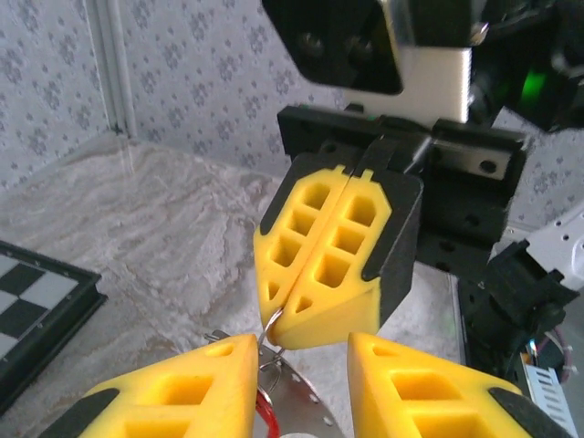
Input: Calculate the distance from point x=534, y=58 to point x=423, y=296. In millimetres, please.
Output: 402 millimetres
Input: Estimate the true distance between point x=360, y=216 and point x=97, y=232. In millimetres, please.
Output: 515 millimetres
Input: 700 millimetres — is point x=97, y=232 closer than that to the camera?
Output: yes
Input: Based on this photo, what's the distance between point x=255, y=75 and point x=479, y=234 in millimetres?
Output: 631 millimetres
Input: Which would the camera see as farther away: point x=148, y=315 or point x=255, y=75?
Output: point x=255, y=75
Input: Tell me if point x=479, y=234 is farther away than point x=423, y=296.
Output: no
